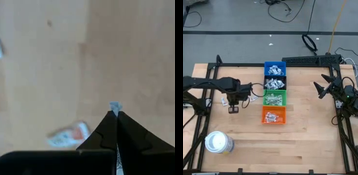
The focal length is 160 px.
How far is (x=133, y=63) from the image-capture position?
0.556 feet

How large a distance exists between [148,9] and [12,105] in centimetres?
19.4

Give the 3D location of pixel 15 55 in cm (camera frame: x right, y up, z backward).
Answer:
(-7.7, 3.4, -17.7)

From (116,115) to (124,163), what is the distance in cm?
2.7

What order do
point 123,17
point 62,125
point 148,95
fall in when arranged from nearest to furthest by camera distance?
point 123,17 → point 148,95 → point 62,125

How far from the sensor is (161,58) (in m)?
0.164

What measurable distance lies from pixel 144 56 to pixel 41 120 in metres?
0.156

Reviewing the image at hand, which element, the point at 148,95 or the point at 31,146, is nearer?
the point at 148,95

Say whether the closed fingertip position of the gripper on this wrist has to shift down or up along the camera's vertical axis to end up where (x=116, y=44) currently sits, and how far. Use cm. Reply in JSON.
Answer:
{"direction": "up", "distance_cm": 6.5}

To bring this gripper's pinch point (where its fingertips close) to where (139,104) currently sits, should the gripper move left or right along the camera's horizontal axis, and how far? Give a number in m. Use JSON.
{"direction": "right", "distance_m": 0.046}

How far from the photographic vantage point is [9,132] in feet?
0.765

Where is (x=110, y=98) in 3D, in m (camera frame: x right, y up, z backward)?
(0.029, -0.013, -0.193)

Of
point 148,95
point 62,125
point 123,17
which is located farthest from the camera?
point 62,125

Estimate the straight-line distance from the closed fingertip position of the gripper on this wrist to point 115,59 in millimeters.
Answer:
80

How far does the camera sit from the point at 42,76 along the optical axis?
0.187m

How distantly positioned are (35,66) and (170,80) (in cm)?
15.5

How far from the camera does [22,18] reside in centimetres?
15.9

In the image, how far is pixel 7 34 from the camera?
0.167 m

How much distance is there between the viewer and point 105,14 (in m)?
0.151

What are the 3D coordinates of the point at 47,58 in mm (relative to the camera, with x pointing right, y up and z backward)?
(-43, 31, -175)

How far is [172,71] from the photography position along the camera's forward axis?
16.9 cm

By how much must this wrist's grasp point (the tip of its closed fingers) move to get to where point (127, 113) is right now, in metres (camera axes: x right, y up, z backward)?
(0.032, -0.013, -0.091)

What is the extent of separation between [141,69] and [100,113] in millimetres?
76

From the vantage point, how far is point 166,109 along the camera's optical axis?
191 millimetres

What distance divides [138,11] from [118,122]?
0.115m
